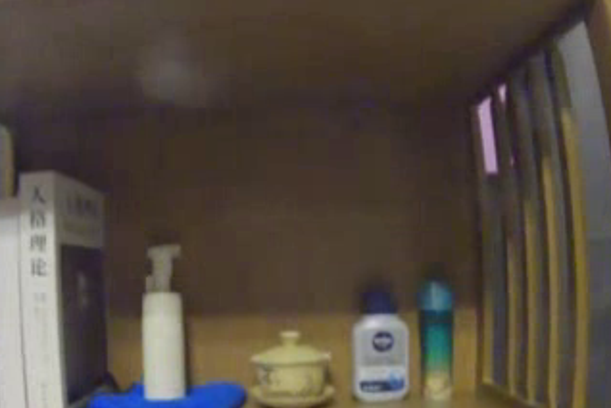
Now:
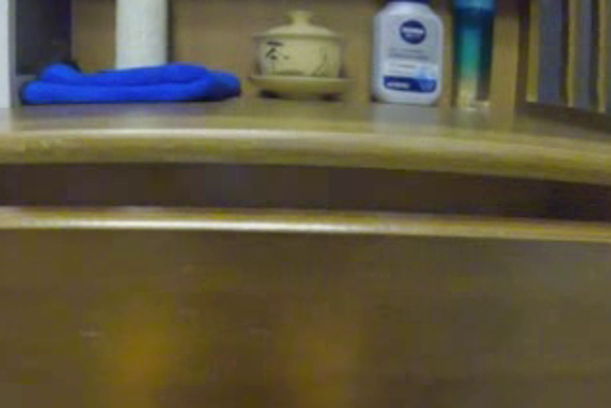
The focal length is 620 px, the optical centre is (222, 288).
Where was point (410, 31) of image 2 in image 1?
[380, 341]
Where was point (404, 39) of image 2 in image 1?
[376, 348]
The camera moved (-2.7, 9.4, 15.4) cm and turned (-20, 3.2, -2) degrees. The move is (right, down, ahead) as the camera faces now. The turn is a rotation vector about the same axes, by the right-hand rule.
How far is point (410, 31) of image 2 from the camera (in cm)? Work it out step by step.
Match in image 1: (380, 341)
Lens distortion: too large to triangulate
Depth ~ 45.3 cm
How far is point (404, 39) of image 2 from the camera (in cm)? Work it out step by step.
Match in image 1: (376, 348)
Lens distortion: too large to triangulate
Depth ~ 45.7 cm
